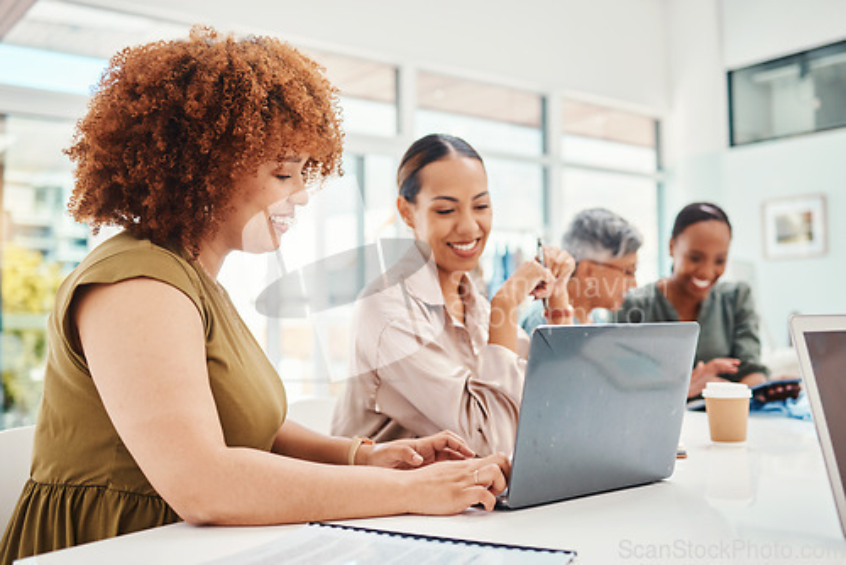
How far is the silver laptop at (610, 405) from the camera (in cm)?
95.6
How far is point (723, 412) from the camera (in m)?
1.387
